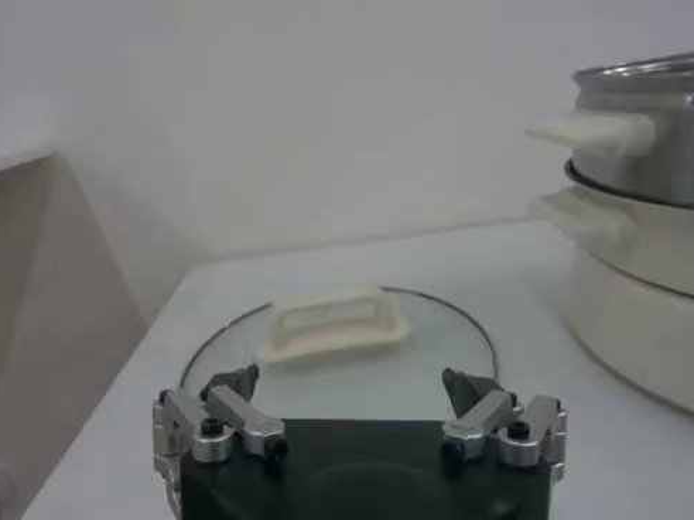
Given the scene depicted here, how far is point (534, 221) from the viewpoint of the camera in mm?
680

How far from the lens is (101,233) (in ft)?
2.277

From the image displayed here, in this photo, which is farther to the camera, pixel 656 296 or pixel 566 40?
pixel 566 40

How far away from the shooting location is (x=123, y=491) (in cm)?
32.0

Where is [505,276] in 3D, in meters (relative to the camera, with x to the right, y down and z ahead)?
(0.182, 0.019, 0.541)

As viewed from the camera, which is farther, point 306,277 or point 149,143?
point 149,143

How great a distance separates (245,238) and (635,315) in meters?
0.523

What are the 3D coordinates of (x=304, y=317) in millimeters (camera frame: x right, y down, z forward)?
(-36, 49, 395)

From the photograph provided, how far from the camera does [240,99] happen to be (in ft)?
2.081

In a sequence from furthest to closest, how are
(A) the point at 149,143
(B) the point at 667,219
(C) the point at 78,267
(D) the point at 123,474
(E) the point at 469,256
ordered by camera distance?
(C) the point at 78,267 → (A) the point at 149,143 → (E) the point at 469,256 → (D) the point at 123,474 → (B) the point at 667,219

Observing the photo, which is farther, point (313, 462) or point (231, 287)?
point (231, 287)

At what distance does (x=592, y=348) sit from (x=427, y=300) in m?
0.175

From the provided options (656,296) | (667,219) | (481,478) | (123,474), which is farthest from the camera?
(123,474)

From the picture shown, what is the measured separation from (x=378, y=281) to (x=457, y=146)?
244 mm

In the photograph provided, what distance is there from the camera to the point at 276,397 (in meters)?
0.392

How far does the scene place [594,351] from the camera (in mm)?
377

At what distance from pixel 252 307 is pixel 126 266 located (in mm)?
288

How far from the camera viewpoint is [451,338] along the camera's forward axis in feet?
1.453

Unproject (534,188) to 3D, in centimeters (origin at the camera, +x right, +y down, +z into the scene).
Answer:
(27.6, -10.5, 69.1)

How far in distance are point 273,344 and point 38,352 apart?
1.952 ft

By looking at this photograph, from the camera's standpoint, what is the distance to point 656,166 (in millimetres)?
279

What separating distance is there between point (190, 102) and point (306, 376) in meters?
0.429

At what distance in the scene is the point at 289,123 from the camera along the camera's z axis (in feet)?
2.125
